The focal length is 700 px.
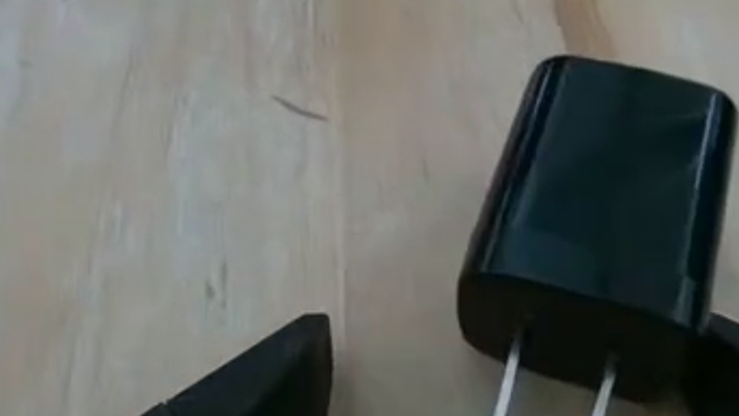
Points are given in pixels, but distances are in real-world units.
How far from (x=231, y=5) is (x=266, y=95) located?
0.030 metres

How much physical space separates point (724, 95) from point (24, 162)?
0.131 metres

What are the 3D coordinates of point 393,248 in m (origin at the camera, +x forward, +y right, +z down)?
(0.126, 0.005, 0.007)

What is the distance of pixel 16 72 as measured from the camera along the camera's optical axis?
16.1 centimetres

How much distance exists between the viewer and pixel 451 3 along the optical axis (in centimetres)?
15.6

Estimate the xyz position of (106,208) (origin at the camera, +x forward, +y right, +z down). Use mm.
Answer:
(139, -50, 0)

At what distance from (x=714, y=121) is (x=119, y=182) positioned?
10.8cm

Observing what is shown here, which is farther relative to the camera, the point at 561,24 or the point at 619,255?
the point at 561,24

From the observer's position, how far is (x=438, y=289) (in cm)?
12.1

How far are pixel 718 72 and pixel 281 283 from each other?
0.097 m

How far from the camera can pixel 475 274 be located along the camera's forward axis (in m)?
0.088

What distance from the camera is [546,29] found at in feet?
0.488

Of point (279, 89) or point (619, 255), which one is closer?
point (619, 255)

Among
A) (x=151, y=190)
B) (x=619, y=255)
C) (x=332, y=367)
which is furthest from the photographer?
(x=151, y=190)

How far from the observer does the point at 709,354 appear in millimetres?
92

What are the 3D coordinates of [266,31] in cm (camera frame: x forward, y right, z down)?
(15.8, -2.3, -3.9)

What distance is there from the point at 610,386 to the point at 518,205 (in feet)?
0.097

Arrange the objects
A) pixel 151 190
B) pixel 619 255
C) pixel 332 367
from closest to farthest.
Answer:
pixel 619 255 < pixel 332 367 < pixel 151 190

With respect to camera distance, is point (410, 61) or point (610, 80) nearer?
point (610, 80)

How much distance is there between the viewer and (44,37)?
0.543 feet

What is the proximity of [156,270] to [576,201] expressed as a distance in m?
0.078

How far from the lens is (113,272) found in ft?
0.432

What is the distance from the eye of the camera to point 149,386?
0.119 metres
